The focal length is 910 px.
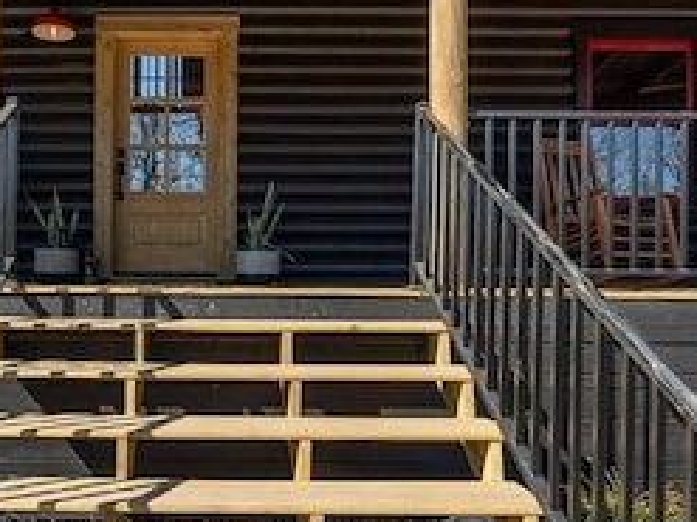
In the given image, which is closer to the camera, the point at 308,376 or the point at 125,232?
the point at 308,376

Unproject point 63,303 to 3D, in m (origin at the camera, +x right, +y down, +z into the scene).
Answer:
(-1.22, 0.18, 3.75)

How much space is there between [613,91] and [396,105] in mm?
1647

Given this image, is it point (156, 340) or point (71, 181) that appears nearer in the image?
point (156, 340)

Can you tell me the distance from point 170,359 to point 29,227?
2.65m

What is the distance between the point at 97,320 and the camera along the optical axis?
3692 millimetres

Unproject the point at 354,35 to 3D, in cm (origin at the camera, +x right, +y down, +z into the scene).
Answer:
(1, -155, 638)

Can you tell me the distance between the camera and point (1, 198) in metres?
3.91

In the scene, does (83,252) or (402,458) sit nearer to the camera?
(402,458)

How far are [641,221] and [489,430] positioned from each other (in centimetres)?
334

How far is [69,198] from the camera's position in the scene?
20.0 feet

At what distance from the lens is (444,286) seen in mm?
3935

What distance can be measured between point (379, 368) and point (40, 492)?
4.45ft

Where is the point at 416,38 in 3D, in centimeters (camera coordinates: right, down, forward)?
(43, -154, 645)

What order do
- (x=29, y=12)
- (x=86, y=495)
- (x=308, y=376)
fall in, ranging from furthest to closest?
(x=29, y=12)
(x=308, y=376)
(x=86, y=495)

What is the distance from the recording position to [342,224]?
6.38 metres

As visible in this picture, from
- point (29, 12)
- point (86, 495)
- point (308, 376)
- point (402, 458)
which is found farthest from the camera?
point (29, 12)

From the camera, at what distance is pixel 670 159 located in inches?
279

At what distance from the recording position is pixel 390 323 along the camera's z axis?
382 cm

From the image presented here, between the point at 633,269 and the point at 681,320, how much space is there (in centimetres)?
43

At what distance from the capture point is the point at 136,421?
312cm

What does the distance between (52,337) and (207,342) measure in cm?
67

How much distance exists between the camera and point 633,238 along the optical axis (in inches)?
184
